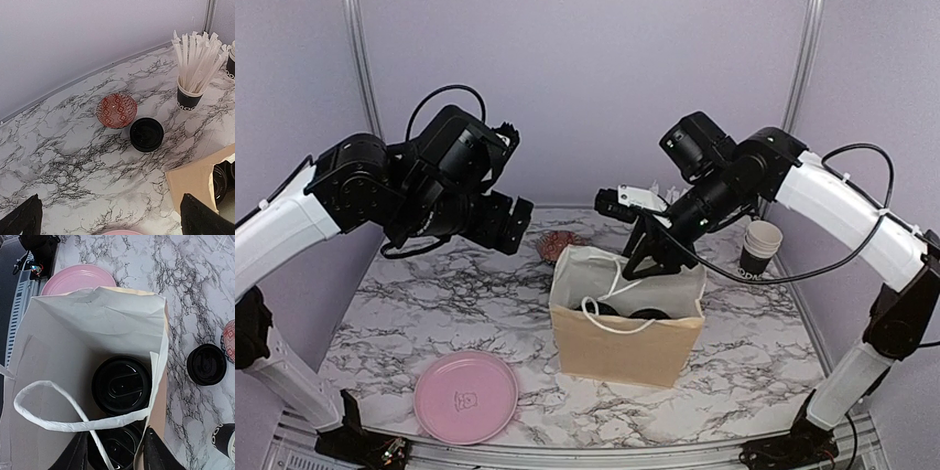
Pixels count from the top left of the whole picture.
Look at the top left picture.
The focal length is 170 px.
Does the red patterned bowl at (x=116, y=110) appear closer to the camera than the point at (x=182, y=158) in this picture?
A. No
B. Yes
A. No
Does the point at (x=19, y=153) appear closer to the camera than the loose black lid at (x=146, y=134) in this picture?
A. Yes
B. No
B. No
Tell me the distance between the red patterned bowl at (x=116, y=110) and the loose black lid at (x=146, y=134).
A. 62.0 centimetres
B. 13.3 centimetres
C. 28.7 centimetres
B. 13.3 centimetres
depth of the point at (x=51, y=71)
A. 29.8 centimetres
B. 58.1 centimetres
B. 58.1 centimetres
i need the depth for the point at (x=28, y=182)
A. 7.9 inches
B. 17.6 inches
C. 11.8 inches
B. 17.6 inches
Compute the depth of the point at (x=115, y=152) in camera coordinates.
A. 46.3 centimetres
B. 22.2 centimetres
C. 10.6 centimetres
A. 46.3 centimetres
